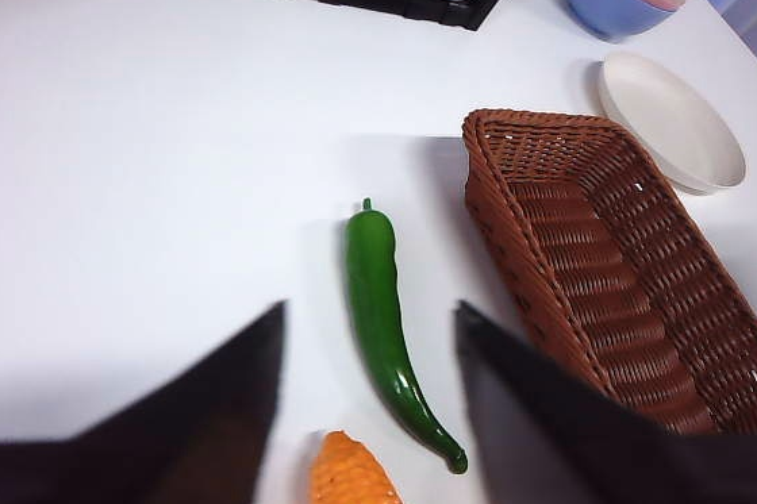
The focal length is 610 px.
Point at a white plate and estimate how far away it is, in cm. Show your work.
Pixel: (671, 124)
Endpoints: (606, 57), (732, 185)
Size in pixels = sqrt((732 - 606)**2 + (185 - 57)**2) = 180 px
True size ~ 19.7 cm
Distance = focal length * true size / size in pixels = 610 * 19.7 / 180 = 66.8 cm
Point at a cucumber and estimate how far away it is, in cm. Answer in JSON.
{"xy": [388, 333], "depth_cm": 34.9}
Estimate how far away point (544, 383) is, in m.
0.093
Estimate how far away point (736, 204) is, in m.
0.685
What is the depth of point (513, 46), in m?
0.662
